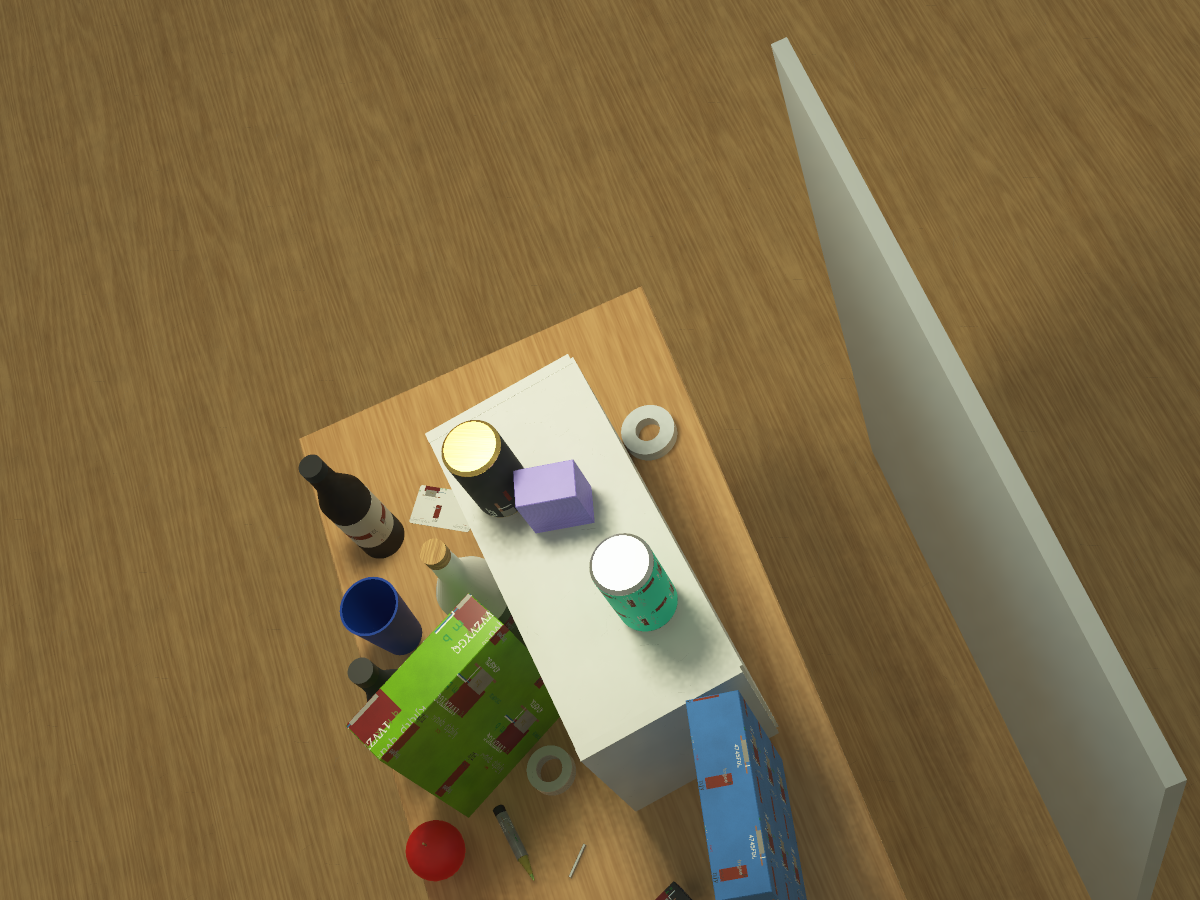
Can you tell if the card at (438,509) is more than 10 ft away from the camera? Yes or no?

No.

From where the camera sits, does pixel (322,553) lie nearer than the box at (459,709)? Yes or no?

No.

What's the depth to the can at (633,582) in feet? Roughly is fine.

5 ft.

